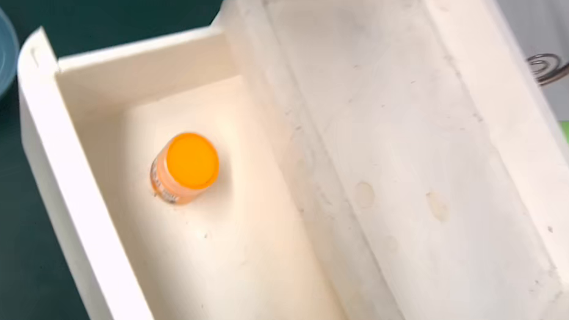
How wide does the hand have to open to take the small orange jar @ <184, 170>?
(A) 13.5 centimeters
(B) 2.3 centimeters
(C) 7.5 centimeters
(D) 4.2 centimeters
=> D
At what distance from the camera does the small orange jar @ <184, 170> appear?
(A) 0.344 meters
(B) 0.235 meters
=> B
